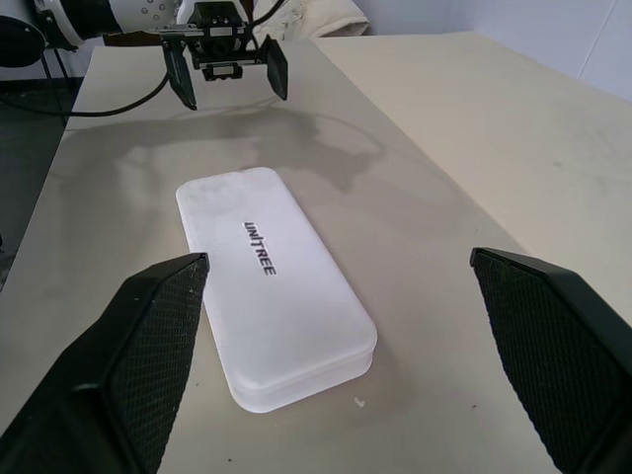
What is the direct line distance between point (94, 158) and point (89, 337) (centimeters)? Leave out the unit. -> 39.1
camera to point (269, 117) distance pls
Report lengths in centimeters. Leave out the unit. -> 46.8
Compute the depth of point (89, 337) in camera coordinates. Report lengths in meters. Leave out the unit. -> 0.061
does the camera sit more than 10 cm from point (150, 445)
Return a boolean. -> False
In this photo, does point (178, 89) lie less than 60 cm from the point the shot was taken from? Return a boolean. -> True
